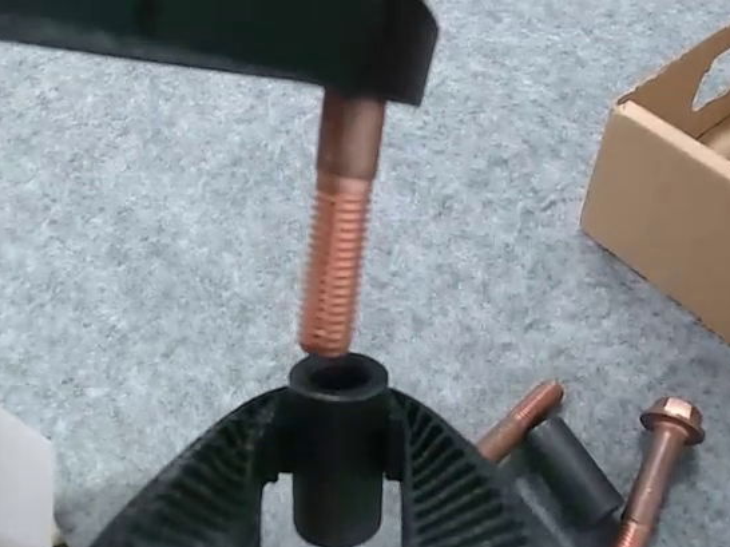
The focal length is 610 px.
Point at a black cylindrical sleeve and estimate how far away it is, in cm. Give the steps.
Position in the image: (337, 483)
Edges: (285, 451), (388, 451)
Apparent span = 388 - 285 = 103 px
Real span: about 2.1 cm
Depth = focal length * real span / apparent span = 610 * 2.1 / 103 = 12.4 cm
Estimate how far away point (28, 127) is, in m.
0.355
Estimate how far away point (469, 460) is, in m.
0.106
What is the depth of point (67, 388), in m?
0.254
